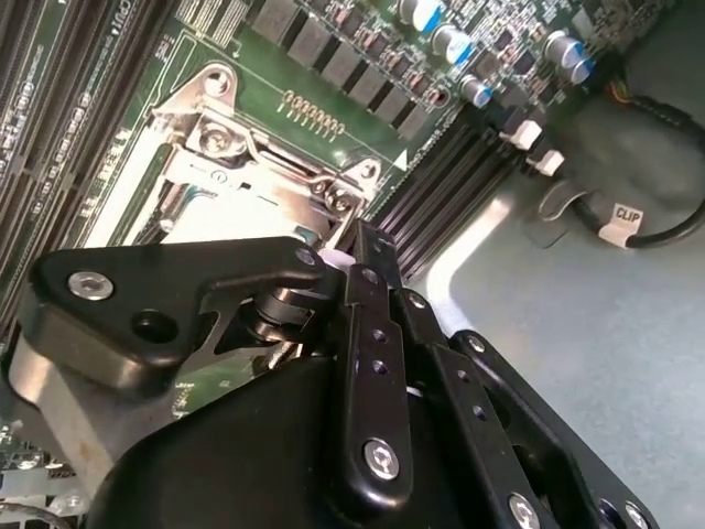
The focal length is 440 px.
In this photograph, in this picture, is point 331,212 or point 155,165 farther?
point 331,212

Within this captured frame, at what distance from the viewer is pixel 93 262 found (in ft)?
0.23

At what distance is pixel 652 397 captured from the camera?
0.431 feet

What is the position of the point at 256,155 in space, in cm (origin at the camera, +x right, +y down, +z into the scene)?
(-2.7, -3.0, 12.3)

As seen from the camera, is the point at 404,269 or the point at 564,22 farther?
the point at 404,269

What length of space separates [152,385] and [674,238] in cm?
14.8

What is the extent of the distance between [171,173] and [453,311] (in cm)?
12.5

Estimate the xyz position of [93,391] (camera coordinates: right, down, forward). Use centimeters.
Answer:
(-3.8, 1.9, 6.4)

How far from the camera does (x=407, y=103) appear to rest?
0.422ft

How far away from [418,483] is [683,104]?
0.15m

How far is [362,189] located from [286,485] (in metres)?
0.10

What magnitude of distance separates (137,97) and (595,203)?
0.15m

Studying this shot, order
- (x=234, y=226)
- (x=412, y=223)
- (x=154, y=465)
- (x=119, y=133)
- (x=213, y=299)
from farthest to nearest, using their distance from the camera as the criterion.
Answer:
(x=412, y=223)
(x=234, y=226)
(x=119, y=133)
(x=213, y=299)
(x=154, y=465)

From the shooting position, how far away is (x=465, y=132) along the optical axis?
5.84 inches

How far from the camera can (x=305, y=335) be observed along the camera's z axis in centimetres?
11.0

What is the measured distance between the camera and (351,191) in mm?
145

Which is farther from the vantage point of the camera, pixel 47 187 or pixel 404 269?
pixel 404 269

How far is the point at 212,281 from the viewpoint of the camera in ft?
0.27

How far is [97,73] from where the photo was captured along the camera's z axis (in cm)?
9.9

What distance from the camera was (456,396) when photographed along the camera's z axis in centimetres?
8.2

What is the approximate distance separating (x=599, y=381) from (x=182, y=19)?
0.16m

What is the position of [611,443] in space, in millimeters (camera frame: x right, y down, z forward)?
(82, 56, 135)

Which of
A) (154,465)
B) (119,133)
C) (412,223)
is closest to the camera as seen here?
(154,465)
